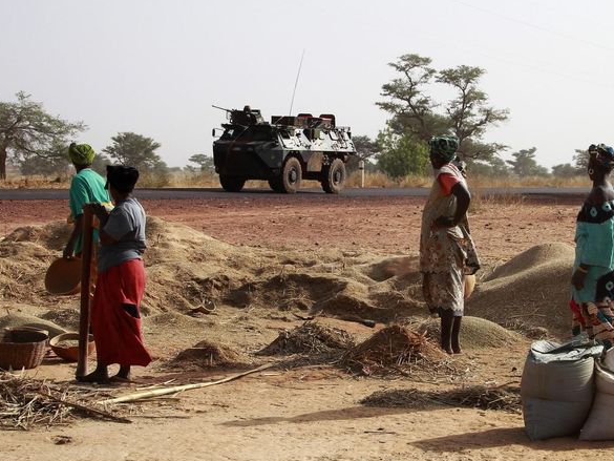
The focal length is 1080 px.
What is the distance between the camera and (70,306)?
1003 cm

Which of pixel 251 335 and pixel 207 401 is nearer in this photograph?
pixel 207 401

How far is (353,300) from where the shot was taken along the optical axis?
10.2 m

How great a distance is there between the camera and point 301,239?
1503 centimetres

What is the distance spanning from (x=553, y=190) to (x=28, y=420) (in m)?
31.3

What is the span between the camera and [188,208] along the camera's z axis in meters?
19.4

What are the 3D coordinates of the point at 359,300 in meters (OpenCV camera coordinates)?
(0.50, 0.67, 10.25)

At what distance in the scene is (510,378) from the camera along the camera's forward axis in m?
6.94

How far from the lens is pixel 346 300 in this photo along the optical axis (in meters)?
10.3

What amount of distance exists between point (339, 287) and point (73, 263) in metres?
3.77

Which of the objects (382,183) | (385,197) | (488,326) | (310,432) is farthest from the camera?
(382,183)

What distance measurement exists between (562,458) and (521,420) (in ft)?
2.65

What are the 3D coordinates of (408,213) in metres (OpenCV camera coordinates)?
(1.84, -0.30, 19.41)

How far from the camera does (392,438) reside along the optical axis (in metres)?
5.21

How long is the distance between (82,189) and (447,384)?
287 centimetres

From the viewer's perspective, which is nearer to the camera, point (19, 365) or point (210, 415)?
point (210, 415)

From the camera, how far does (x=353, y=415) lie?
5740 millimetres

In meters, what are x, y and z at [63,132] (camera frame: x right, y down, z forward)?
(-9.12, -3.65, 40.48)

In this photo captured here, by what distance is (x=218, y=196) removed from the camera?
2302 centimetres

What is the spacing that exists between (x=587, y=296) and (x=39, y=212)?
12969 mm

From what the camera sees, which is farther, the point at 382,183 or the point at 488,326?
the point at 382,183

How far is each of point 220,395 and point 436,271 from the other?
5.78 ft

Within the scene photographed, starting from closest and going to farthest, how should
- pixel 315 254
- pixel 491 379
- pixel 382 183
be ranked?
pixel 491 379 < pixel 315 254 < pixel 382 183
